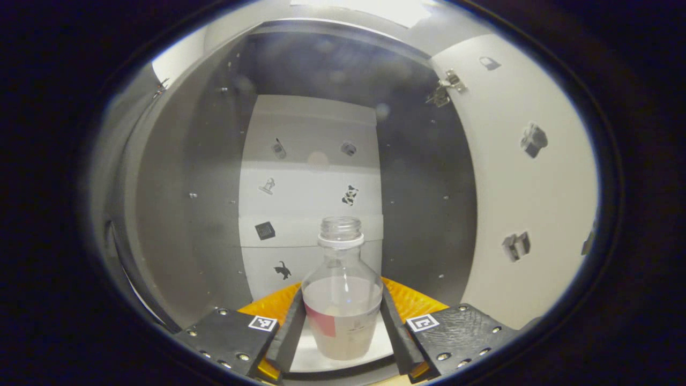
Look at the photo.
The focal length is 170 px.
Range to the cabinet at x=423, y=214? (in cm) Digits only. 32.0
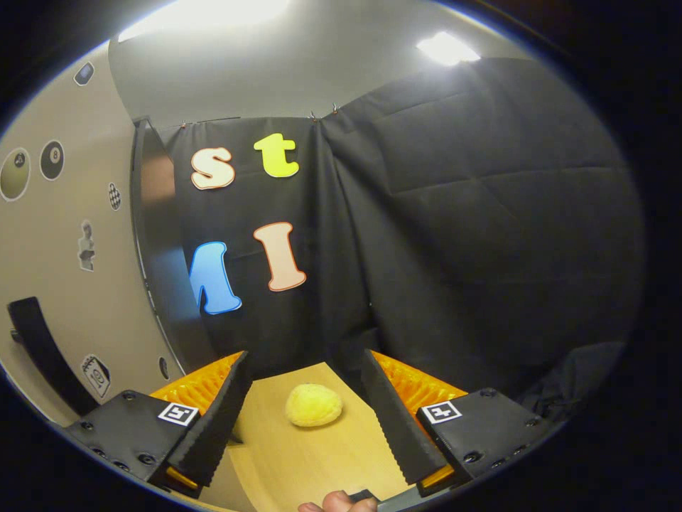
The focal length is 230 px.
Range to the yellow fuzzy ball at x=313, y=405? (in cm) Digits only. 48.5
